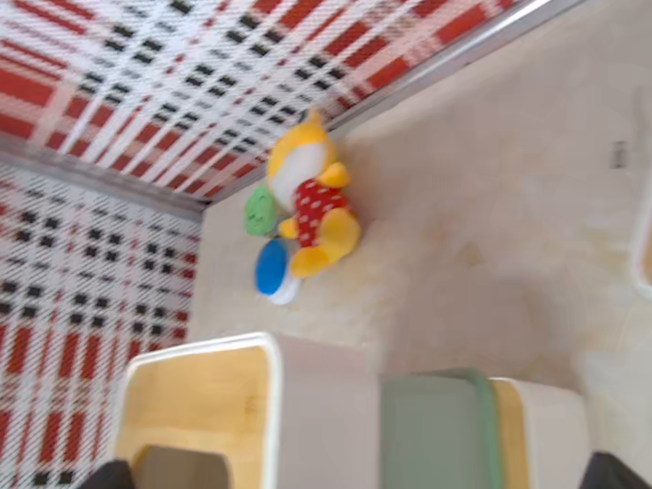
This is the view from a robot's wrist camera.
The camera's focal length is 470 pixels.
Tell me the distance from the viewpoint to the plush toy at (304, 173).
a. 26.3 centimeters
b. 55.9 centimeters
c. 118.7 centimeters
b. 55.9 centimeters
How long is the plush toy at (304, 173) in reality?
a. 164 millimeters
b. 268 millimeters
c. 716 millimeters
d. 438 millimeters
a. 164 millimeters
